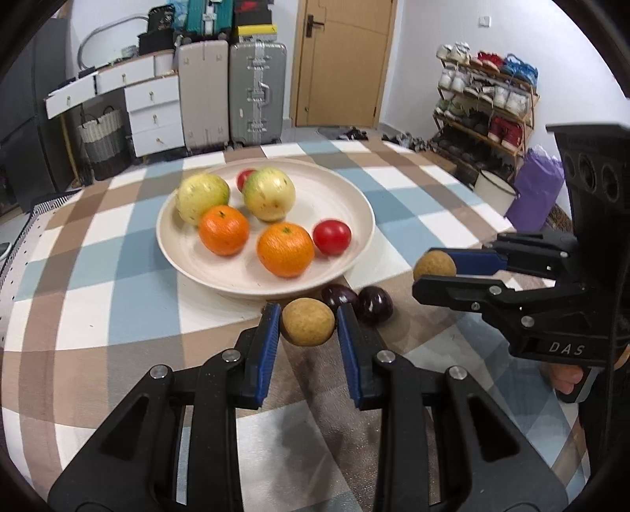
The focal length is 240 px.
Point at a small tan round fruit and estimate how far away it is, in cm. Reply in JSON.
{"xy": [308, 327], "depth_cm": 11.1}
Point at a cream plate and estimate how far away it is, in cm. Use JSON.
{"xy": [356, 205], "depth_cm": 27.8}
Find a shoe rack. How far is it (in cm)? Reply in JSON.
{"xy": [488, 106], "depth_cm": 109.1}
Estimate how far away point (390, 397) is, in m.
0.056
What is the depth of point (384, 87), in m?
2.145
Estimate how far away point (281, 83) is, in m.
1.434
